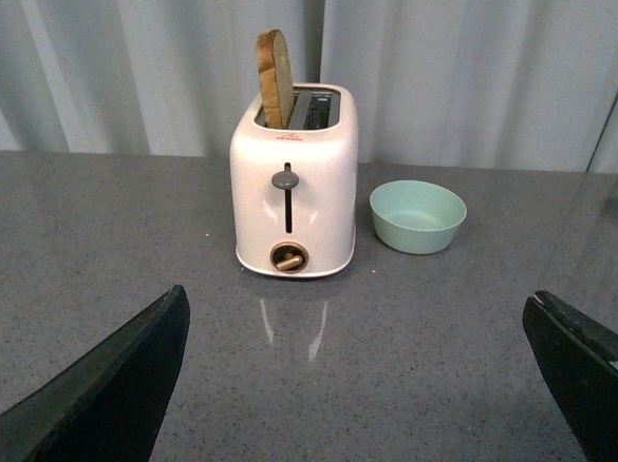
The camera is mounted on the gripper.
Operator: so is the cream toaster near (293,193) left of the tool tip or what
Robot: Yes
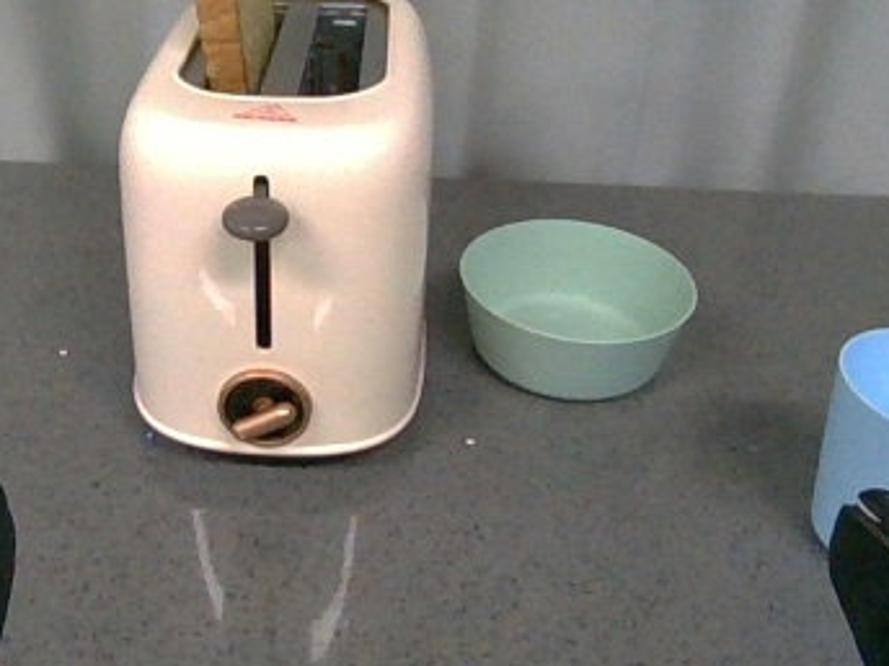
Operator: so is the cream rounded two-slot toaster near (272,251) left of the tool tip or what
Robot: Yes
